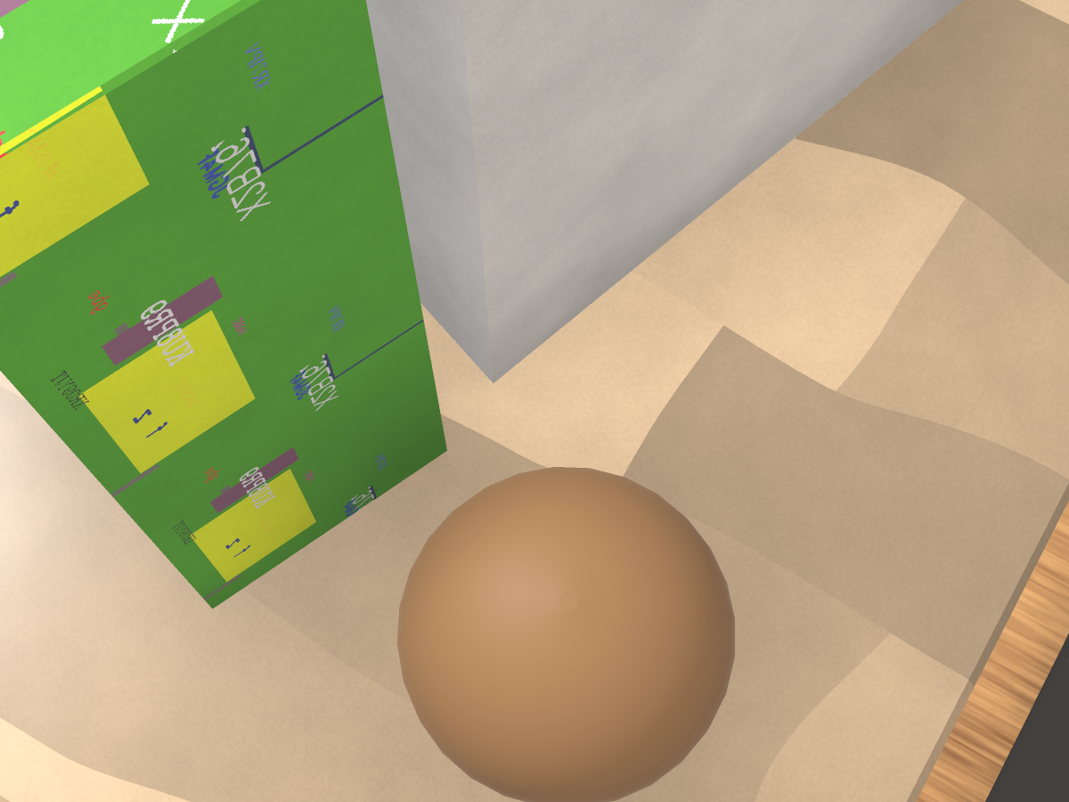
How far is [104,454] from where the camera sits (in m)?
0.28

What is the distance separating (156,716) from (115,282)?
0.560 ft

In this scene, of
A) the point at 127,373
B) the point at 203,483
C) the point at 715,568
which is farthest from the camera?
the point at 715,568

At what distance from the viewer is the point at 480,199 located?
1.020 feet

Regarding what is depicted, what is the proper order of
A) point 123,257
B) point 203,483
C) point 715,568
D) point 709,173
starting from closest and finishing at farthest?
point 123,257
point 203,483
point 715,568
point 709,173

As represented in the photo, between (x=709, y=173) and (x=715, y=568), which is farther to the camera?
(x=709, y=173)

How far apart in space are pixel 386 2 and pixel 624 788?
0.15 m

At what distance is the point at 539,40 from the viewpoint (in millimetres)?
276

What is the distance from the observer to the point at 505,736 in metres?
0.33

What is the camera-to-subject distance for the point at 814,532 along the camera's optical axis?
39.5 cm

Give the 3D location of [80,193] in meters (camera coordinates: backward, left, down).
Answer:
(-0.213, 0.054, -0.025)

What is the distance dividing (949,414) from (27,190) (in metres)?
0.25

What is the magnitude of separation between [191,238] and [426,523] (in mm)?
165

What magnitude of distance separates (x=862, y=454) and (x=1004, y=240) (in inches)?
2.49

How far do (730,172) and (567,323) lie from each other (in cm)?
5.1

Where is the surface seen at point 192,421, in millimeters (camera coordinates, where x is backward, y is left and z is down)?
(-294, 56, 3)

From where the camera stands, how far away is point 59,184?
20.8 centimetres

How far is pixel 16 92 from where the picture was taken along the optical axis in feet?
0.65

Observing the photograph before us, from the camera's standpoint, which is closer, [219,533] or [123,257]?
[123,257]

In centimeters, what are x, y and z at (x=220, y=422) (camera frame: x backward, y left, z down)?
(-30.1, 5.3, 0.4)

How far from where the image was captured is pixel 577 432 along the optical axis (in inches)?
15.84

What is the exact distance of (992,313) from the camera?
1.348 feet

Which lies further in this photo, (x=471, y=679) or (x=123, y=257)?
(x=471, y=679)
